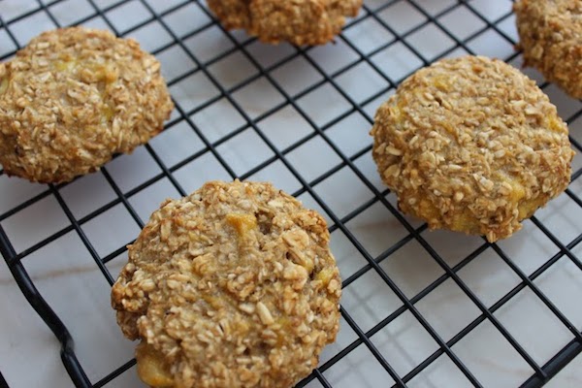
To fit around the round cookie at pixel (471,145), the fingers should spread 2.5 in.
